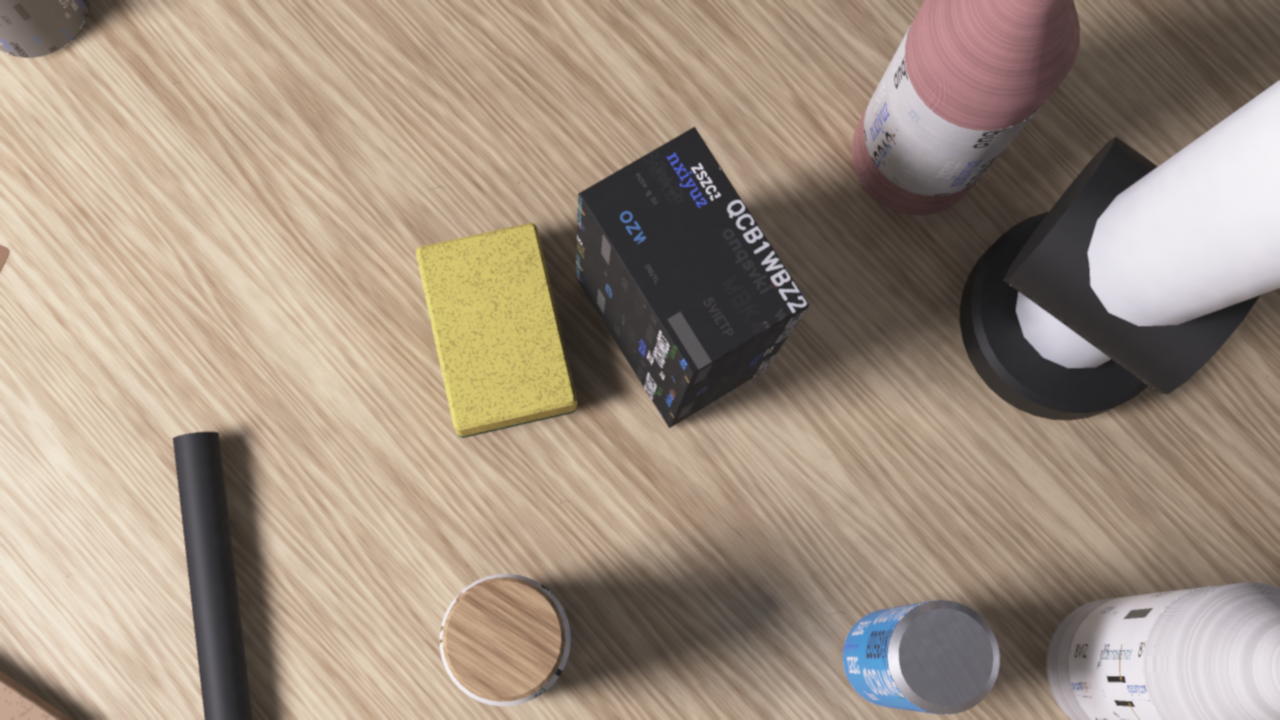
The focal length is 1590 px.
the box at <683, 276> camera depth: 73.7 centimeters
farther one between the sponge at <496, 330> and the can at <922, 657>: the sponge
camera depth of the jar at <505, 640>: 74.3 centimeters
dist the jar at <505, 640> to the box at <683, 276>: 18.9 centimeters
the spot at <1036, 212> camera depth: 92.8 centimeters
